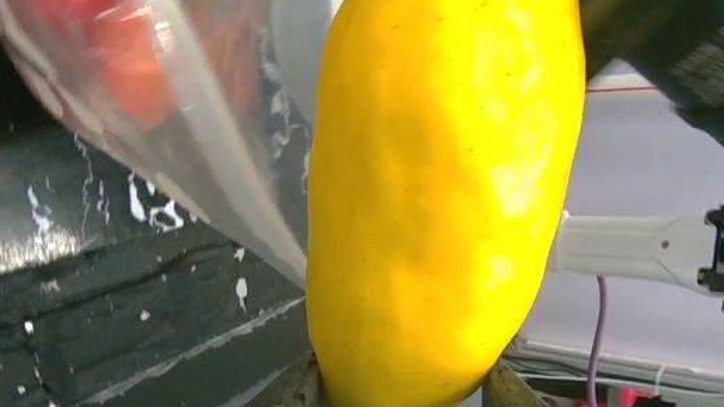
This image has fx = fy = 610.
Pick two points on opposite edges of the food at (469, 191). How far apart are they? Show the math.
Real size ~ 5.1 cm
Edges: (308, 174), (561, 202)
Apparent size = sqrt((561 - 308)**2 + (202 - 174)**2) = 255 px
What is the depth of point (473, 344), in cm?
12.2
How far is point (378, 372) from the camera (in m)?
0.125
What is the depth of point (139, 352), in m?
0.427
